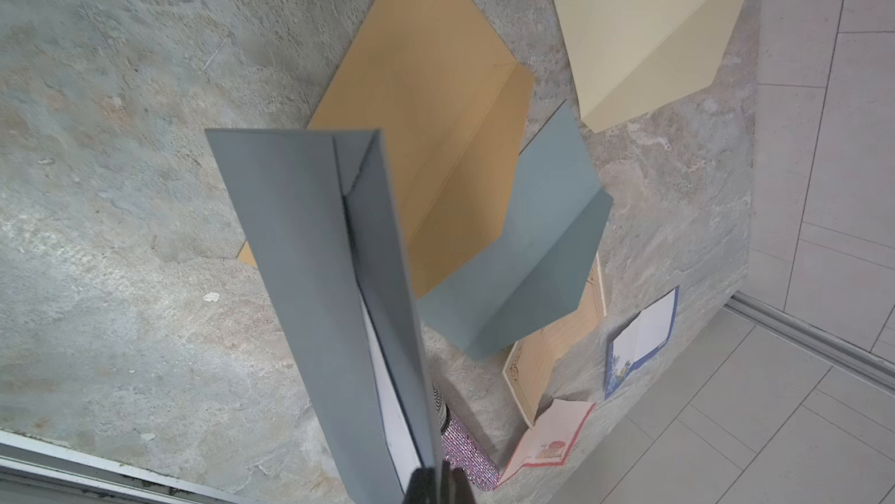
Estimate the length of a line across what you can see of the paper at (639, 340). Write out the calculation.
Actual size ≈ 16.7 cm
Endpoints: (605, 376), (677, 303)
Size in the image = √((677 − 605)² + (376 − 303)²) = 103 px
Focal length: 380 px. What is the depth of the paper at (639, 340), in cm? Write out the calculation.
Depth = focal length × actual size ÷ size in the image = 380 × 16.7 ÷ 103 = 61.6 cm
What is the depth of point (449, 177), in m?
0.303
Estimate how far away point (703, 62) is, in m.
0.396
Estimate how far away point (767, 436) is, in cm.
64.3
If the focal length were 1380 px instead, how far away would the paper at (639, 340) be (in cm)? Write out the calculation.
Depth = focal length × actual size ÷ size in the image = 1380 × 16.7 ÷ 103 = 223.7 cm
